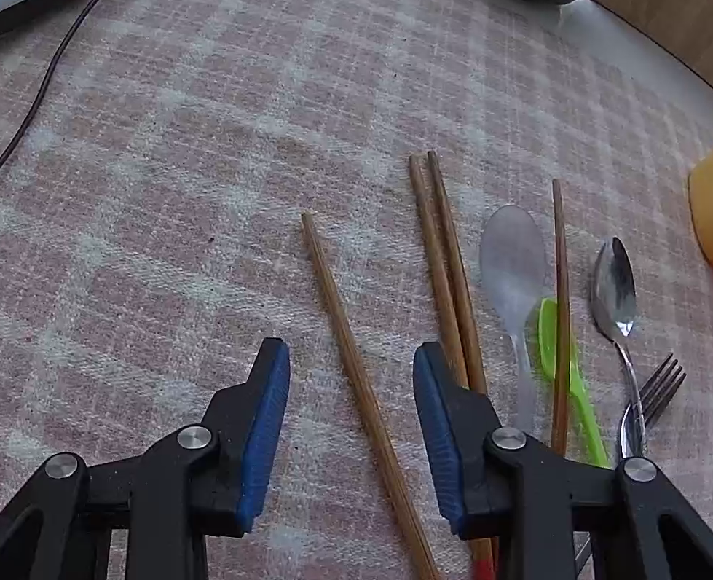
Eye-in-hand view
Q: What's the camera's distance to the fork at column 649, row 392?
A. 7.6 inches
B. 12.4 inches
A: A.
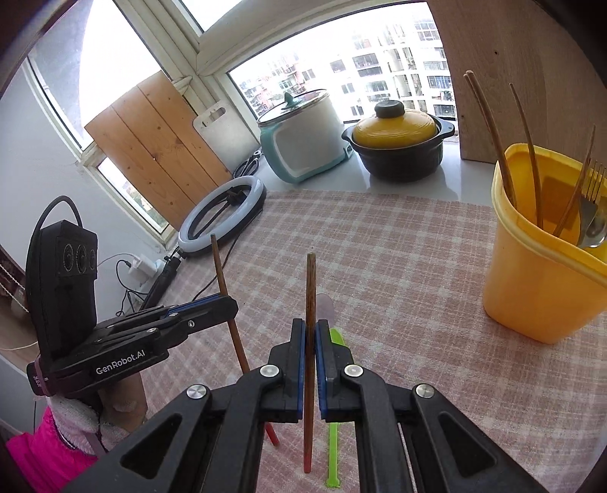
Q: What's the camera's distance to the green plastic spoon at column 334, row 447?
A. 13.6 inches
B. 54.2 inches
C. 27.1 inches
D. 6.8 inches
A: D.
